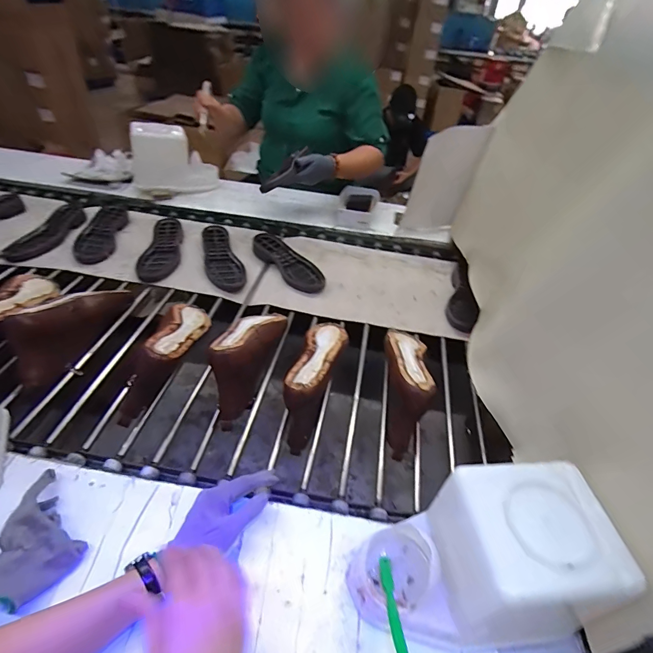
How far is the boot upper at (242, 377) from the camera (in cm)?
70.9
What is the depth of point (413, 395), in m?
0.663
